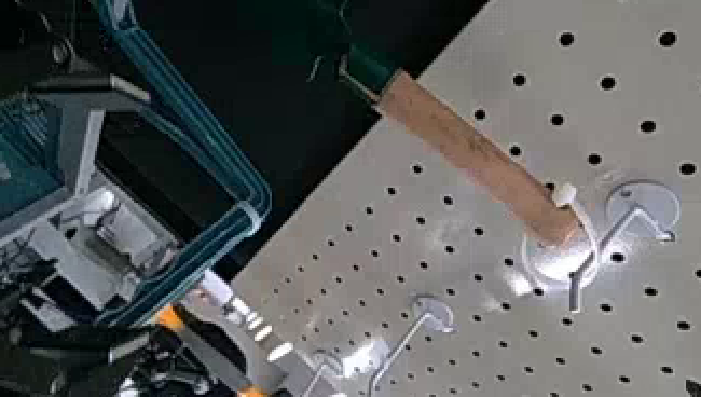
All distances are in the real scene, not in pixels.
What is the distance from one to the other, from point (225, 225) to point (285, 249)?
21.2 centimetres

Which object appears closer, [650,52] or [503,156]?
[503,156]

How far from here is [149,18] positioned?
37.3 cm

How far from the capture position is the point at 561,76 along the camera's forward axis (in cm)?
23.5

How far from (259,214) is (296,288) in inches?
9.28

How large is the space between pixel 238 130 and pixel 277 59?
0.266 ft

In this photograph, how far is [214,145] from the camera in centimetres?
22.4

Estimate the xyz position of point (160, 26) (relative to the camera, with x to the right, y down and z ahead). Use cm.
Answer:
(-15.0, -13.6, 37.3)

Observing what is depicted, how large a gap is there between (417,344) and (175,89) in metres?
0.293

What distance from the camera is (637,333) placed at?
0.289 meters

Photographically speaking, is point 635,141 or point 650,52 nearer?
point 650,52

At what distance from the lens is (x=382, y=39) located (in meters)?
0.293

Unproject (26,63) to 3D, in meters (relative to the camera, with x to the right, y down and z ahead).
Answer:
(-0.077, -0.032, 0.112)

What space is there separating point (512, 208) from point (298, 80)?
21.1cm

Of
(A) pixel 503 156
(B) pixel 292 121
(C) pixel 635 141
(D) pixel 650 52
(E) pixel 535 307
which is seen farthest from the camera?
(B) pixel 292 121

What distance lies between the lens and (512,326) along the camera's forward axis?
0.339 metres

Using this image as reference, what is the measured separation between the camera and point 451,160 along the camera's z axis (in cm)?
17.6

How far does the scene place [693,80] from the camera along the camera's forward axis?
0.209 meters

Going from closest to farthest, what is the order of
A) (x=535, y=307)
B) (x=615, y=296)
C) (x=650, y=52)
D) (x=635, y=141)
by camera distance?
(x=650, y=52) → (x=635, y=141) → (x=615, y=296) → (x=535, y=307)

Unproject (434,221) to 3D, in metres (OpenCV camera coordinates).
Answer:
(0.058, 0.016, 0.322)

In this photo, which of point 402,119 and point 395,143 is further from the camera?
point 395,143

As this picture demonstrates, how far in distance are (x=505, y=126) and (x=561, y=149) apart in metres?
0.032

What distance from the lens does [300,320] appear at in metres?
0.480
